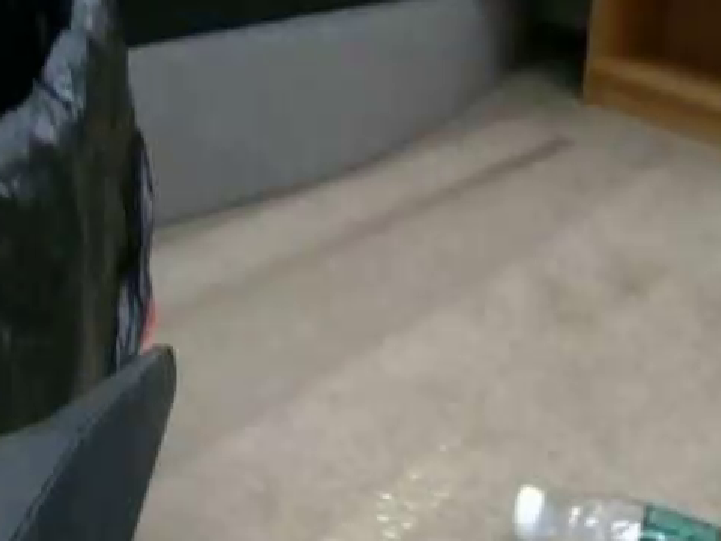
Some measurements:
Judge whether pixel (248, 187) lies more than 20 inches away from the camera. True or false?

True

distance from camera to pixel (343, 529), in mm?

586 millimeters

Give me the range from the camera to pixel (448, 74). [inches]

51.8 inches

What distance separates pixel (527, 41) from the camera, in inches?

68.2 inches

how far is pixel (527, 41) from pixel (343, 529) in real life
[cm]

134.2 centimeters

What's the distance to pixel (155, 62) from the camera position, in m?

0.911 meters

